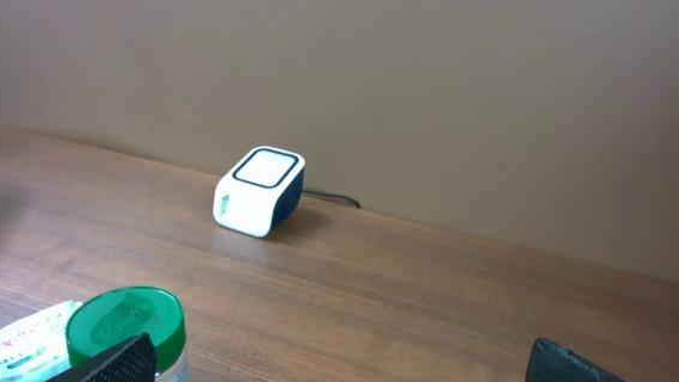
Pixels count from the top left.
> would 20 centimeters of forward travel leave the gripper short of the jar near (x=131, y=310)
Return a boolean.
false
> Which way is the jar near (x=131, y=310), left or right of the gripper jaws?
left
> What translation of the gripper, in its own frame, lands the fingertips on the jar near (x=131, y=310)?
left: 13.5 centimeters / down: 8.8 centimeters / forward: 12.6 centimeters
